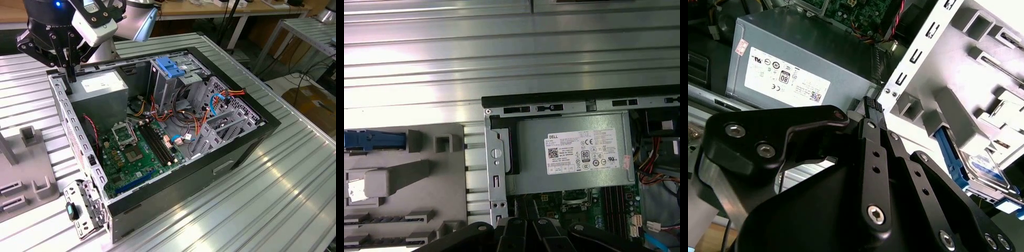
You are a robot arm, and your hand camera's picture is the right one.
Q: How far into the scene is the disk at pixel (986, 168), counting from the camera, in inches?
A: 12.3 in
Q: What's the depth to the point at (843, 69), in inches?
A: 7.7 in
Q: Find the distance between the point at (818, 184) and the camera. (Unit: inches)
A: 3.0 in
